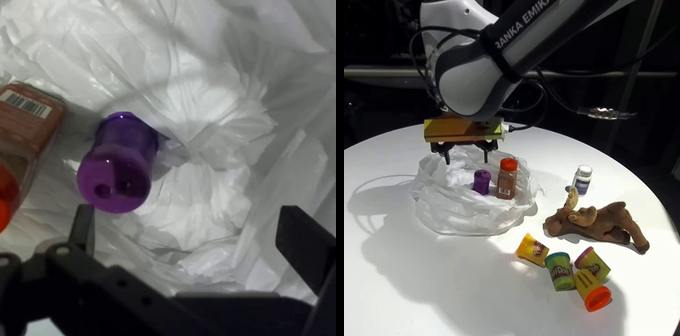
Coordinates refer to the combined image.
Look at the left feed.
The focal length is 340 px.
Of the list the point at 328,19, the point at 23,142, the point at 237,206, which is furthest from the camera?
the point at 237,206

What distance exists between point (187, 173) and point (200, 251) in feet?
0.240

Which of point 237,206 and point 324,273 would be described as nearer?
point 324,273

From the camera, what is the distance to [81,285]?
0.091 m

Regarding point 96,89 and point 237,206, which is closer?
point 96,89

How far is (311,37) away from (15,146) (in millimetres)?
174

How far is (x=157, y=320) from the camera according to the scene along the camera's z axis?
77 mm

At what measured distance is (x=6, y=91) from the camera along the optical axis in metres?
0.200

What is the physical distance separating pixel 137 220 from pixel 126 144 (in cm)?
9.7

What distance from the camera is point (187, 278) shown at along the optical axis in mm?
293

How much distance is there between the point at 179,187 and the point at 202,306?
0.567 feet

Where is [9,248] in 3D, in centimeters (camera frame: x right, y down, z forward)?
(-9.6, 5.0, 19.8)

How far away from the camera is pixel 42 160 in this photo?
0.628ft

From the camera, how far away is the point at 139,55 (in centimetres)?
20.9

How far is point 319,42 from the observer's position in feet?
0.682

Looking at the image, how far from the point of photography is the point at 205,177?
25.8 centimetres

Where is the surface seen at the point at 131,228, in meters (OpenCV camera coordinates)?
(-0.031, 0.051, 0.285)
